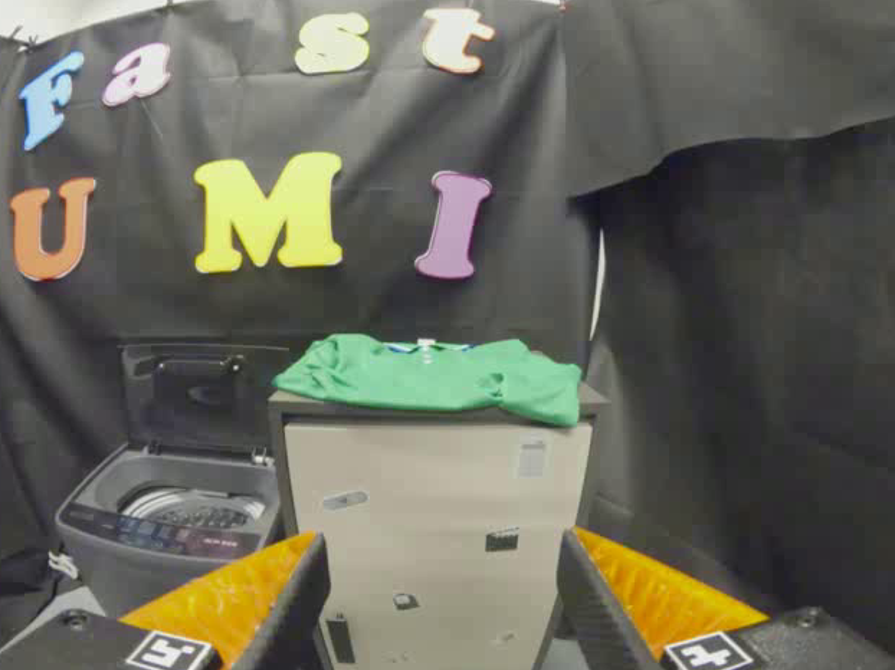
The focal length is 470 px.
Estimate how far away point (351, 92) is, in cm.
93.4
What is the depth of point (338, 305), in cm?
107.2
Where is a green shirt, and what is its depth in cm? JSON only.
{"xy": [359, 371], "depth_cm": 54.7}
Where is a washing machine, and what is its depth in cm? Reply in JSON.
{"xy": [167, 512], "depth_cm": 69.0}
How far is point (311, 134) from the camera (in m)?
0.95
